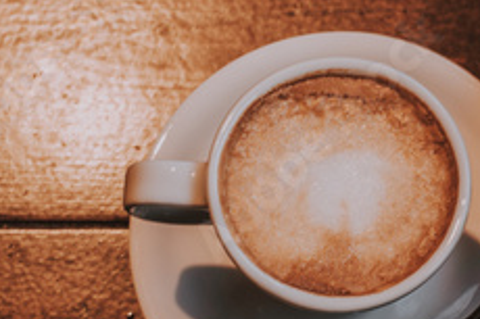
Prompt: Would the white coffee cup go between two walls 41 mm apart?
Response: No.

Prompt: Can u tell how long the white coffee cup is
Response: Probably 112 mm.

